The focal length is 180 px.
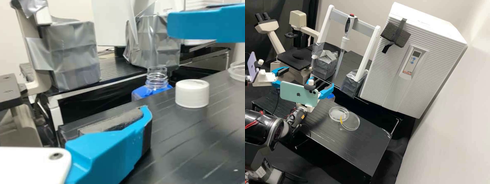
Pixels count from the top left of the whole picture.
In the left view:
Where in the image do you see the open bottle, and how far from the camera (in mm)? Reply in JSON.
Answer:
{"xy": [155, 83], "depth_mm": 309}

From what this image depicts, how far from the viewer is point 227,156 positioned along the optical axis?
0.146m

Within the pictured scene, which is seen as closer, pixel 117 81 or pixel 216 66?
pixel 117 81

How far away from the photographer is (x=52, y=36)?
295 millimetres

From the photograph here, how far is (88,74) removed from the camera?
344 mm

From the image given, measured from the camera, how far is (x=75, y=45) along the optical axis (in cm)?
31.8

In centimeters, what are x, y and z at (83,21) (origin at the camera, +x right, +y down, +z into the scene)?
(-6.8, -12.4, 32.1)

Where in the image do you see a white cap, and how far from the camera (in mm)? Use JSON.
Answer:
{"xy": [192, 94], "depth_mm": 219}

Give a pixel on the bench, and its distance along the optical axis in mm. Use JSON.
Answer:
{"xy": [205, 148], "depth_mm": 156}

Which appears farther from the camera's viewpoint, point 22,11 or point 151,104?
point 22,11

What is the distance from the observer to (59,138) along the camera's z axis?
20.9 centimetres

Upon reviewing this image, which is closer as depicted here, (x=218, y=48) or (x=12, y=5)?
(x=12, y=5)

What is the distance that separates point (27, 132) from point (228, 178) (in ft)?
0.923

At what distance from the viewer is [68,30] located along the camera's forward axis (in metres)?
0.307

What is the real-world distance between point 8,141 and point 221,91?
0.331 meters

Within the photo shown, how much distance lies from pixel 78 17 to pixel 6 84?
0.847 m

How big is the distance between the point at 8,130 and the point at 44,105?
0.247ft

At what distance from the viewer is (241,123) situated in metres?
0.186

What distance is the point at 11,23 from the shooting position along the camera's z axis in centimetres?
89.8

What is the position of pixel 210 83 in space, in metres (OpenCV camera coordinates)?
(0.149, -0.015, 0.309)
